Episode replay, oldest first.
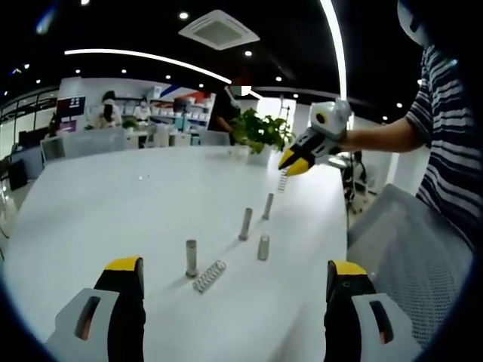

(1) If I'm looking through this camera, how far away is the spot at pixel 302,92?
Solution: 401.5 cm
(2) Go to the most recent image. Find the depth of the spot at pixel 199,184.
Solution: 48.8 cm
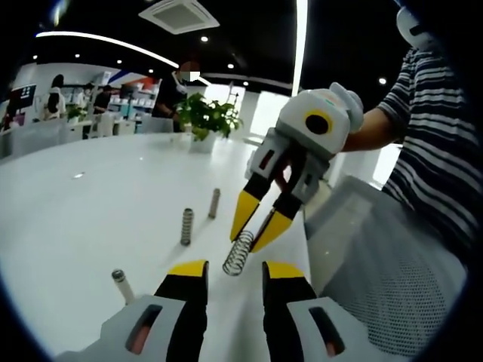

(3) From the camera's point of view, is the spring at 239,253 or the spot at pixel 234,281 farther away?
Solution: The spot at pixel 234,281
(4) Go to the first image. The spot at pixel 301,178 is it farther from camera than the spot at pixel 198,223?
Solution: Yes
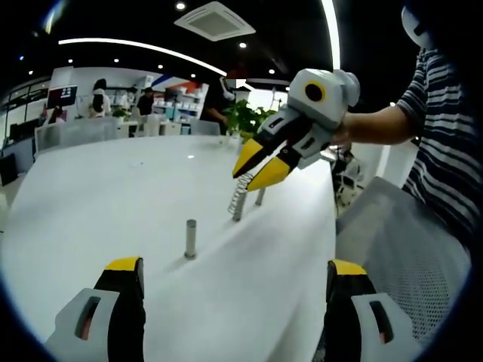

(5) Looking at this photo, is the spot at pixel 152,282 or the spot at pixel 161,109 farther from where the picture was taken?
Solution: The spot at pixel 161,109
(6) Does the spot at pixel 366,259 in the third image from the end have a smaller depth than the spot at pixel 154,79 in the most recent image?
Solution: Yes
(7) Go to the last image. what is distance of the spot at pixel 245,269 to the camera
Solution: 18.9 cm
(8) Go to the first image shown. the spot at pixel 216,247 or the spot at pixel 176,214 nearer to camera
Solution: The spot at pixel 216,247
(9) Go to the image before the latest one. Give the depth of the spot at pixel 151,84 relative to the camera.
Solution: 366.5 cm
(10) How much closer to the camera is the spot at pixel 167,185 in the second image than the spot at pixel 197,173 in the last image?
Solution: 10.4 cm
